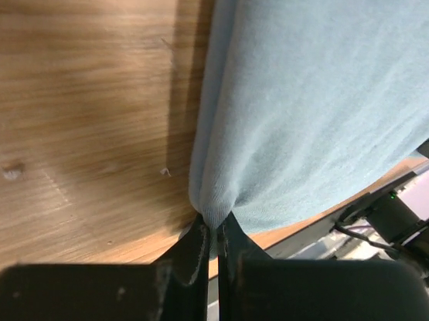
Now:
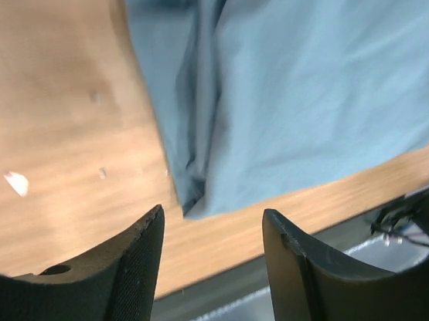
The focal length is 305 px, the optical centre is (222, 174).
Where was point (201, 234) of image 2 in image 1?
hidden
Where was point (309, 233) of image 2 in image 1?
[284, 237]
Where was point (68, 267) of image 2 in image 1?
on the gripper
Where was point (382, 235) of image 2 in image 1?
[333, 232]
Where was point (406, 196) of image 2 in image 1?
[368, 193]
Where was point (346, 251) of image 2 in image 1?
[301, 250]
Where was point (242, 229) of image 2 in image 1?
hidden
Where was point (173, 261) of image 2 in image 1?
hidden
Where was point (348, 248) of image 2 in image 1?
[304, 246]
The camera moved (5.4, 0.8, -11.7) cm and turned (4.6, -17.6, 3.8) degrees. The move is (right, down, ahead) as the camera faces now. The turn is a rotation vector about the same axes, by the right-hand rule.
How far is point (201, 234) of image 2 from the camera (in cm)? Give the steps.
Same point in image 1: hidden, so can't triangulate
Depth by eye ≈ 29.9 cm
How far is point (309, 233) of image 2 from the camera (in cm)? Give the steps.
Same point in image 1: (284, 237)
Lens distortion: small
Corrected for the turn = (284, 237) rotated by (-4.6, 17.6, -3.8) degrees = (400, 265)
Shift in x = 400 - 309 = 91 px
Pixels from centre = 400 - 222 = 178 px
Depth = (focal length * move right - pixels from centre * move ahead) / shift = (305 * 5.4 - 178 * (-11.7)) / 91 = (1647 - (-2082.6)) / 91 = 3729.6 / 91 = 41.0 cm
